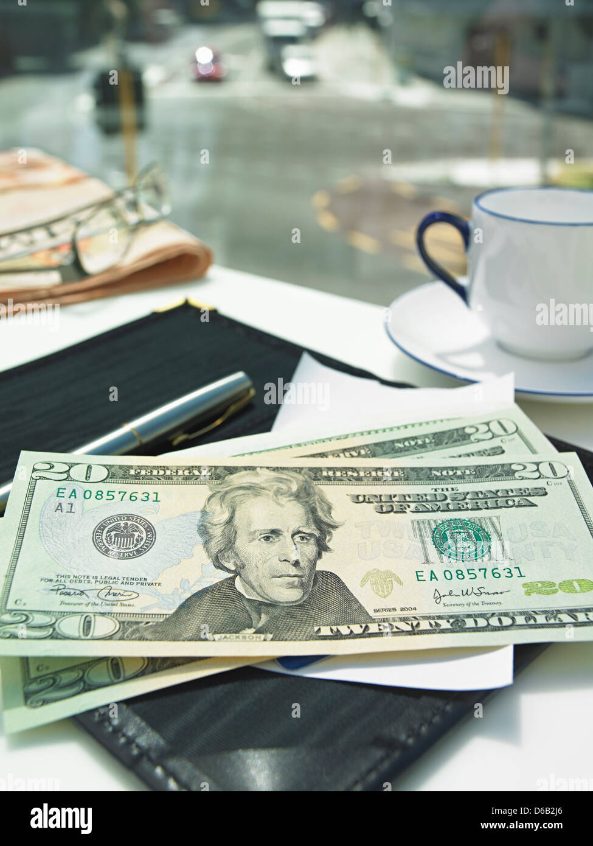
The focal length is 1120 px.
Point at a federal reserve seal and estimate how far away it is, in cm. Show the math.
Pixel: (123, 536)
Opposite edges: (93, 538), (156, 535)
Size in pixels = √((156 − 93)² + (538 − 535)²) = 63 px
Physical size ≈ 1.7 cm
Depth = focal length × physical size / size in pixels = 1120 × 1.7 / 63 = 30.2 cm
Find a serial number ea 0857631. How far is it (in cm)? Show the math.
Pixel: (471, 574)
Opposite edges: (416, 576), (523, 573)
Size in pixels = √((523 − 416)² + (576 − 573)²) = 107 px
Physical size ≈ 2.9 cm
Depth = focal length × physical size / size in pixels = 1120 × 2.9 / 107 = 30.4 cm
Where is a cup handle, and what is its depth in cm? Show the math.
Pixel: (430, 262)
Opposite edges: (436, 212), (466, 305)
Size in pixels = √((466 − 436)² + (305 − 212)²) = 98 px
Physical size ≈ 3.9 cm
Depth = focal length × physical size / size in pixels = 1120 × 3.9 / 98 = 44.6 cm
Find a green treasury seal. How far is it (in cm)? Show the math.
Pixel: (461, 540)
Opposite edges: (432, 534), (489, 546)
Size in pixels = √((489 − 432)² + (546 − 534)²) = 58 px
Physical size ≈ 1.6 cm
Depth = focal length × physical size / size in pixels = 1120 × 1.6 / 58 = 30.9 cm
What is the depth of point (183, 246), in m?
0.536
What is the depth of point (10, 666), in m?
0.278
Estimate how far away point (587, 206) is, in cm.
44.5
